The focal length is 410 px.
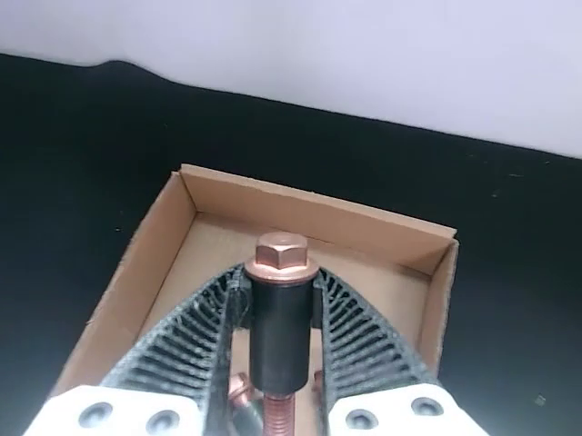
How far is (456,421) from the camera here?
0.249ft

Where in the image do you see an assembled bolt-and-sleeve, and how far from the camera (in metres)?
(277, 336), 0.122 metres

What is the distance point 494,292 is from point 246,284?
17.3 centimetres

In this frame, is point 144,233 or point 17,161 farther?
point 17,161

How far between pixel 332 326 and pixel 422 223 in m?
0.129

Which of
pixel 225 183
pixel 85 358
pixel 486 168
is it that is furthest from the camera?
pixel 486 168

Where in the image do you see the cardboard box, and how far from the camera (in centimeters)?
(300, 213), 23.8 centimeters

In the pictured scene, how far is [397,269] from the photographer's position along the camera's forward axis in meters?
0.243

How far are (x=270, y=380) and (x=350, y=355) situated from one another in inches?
1.63

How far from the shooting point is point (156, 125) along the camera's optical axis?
1.067ft

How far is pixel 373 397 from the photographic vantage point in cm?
8.0

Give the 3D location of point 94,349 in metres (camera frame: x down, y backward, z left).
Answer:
(0.067, -0.211, 0.107)

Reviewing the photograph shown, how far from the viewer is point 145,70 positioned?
1.175ft

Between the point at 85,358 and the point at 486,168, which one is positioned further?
the point at 486,168

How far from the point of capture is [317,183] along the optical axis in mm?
286

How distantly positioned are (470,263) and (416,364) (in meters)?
0.176

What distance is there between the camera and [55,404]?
7.4 centimetres

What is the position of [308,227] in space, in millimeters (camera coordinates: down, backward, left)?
(6, -247, -4)

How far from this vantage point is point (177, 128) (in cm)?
32.2
